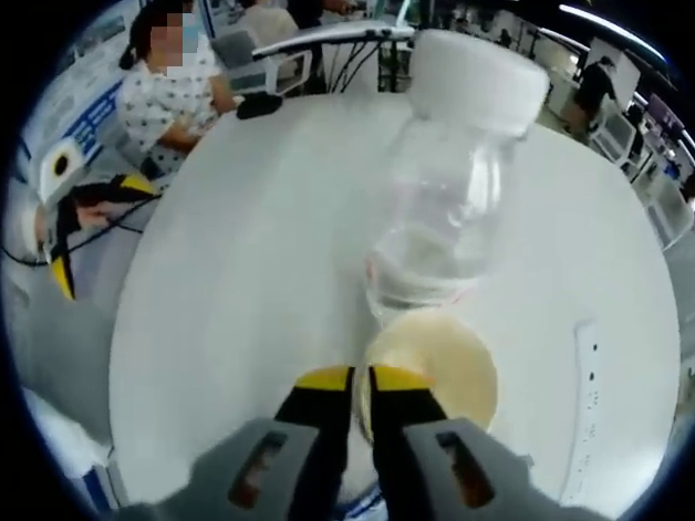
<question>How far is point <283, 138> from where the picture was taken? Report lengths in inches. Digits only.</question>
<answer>12.0</answer>
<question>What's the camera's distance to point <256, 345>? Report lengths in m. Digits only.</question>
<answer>0.173</answer>
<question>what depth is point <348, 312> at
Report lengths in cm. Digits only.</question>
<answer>18.1</answer>
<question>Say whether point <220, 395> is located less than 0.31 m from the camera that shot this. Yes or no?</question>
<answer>Yes</answer>
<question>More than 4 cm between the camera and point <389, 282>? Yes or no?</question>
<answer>Yes</answer>
